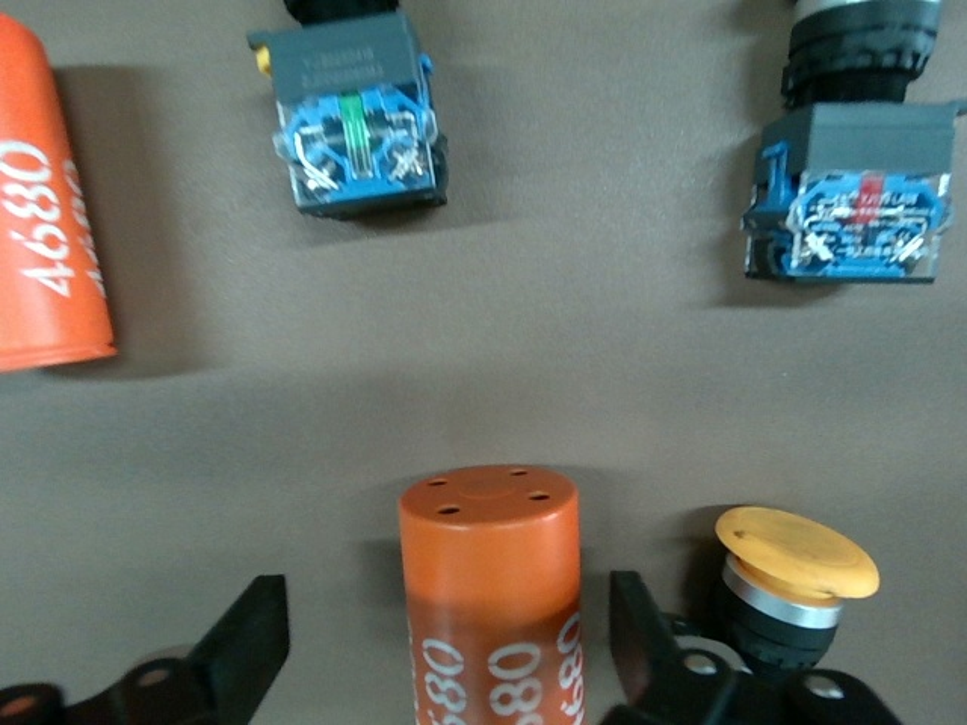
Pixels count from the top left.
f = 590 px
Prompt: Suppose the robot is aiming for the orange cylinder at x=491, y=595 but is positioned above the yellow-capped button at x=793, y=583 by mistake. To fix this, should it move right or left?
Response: left

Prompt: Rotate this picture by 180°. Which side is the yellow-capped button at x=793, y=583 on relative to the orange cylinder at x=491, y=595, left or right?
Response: left

